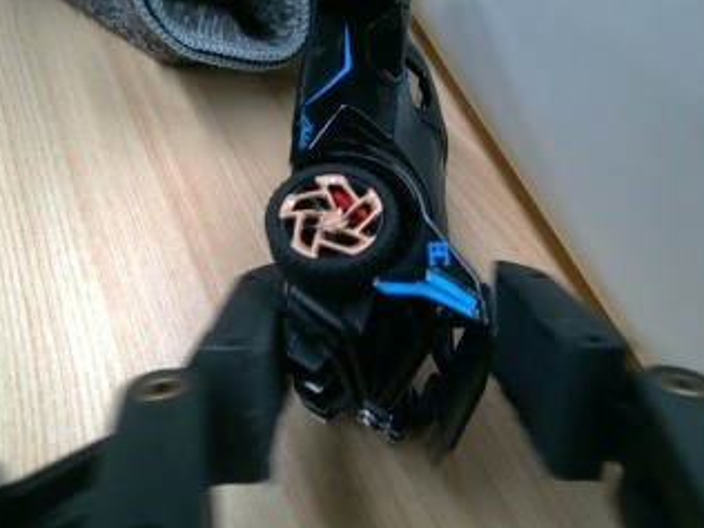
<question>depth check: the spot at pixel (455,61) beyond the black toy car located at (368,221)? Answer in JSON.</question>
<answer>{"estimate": true}</answer>
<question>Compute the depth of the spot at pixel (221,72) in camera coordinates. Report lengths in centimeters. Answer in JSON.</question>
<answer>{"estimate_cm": 19.3}</answer>
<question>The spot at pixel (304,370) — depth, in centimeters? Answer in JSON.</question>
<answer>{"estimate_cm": 8.3}</answer>
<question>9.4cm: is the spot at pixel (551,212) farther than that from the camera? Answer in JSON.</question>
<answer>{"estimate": true}</answer>
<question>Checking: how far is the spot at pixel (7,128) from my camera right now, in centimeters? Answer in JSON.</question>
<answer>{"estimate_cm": 17.2}</answer>
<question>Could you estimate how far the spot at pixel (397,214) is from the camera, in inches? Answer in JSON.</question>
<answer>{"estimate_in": 3.2}</answer>
